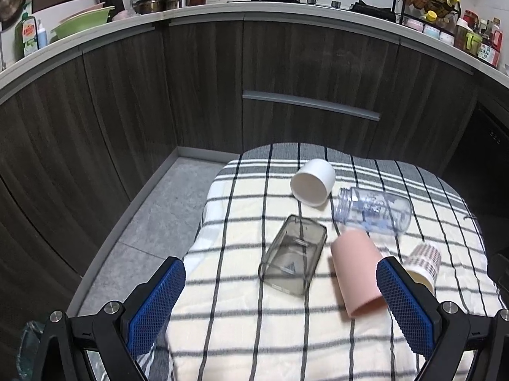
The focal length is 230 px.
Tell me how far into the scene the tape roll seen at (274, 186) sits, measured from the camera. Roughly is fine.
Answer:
I don't see a tape roll.
Point to a plaid paper cup, then give the depth in centimeters.
Answer:
(423, 265), 26 centimeters
Point to a pink cup.
Answer:
(357, 272)
Depth of the checked cloth seen at (268, 345) from the viewer? Roughly is fine.
Answer:
About 24 centimeters.
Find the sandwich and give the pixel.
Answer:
I don't see any sandwich in this image.
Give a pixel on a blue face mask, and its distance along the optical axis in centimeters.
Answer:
I can't find the blue face mask in this picture.
